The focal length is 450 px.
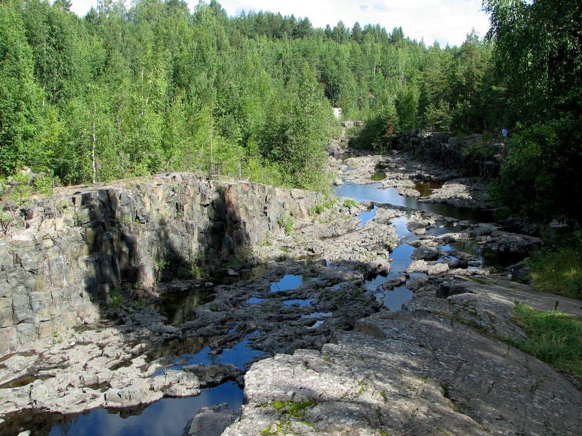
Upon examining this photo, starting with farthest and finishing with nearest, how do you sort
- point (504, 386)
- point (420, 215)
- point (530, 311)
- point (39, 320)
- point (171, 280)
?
point (420, 215) → point (171, 280) → point (39, 320) → point (530, 311) → point (504, 386)

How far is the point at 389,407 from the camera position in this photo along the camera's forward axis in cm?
867

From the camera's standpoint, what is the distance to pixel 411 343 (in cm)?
1211

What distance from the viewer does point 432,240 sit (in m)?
36.2

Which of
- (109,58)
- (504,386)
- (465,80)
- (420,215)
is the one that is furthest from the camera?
(465,80)

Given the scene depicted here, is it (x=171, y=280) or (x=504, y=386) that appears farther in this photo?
(x=171, y=280)

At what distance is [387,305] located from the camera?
23844 millimetres

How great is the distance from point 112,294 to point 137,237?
3.83 m

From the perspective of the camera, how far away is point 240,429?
8.17 m

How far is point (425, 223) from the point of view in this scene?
42.2 metres

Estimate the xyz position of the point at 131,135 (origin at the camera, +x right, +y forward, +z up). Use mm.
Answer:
(-12633, 35281, 6508)

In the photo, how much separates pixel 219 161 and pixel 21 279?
21419 mm

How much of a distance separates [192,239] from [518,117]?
24.2 metres

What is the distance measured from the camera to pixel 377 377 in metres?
9.97

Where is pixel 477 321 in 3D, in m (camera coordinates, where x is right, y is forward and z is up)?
(5.72, 13.68, -3.19)

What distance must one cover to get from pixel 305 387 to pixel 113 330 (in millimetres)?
13931

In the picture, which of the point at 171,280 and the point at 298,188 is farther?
the point at 298,188

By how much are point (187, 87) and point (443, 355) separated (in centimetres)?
5340

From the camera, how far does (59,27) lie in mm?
47844

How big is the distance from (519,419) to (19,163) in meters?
29.9

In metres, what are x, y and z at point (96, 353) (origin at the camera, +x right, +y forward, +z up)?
(-8.05, 18.42, -5.61)

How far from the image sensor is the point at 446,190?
57.7m
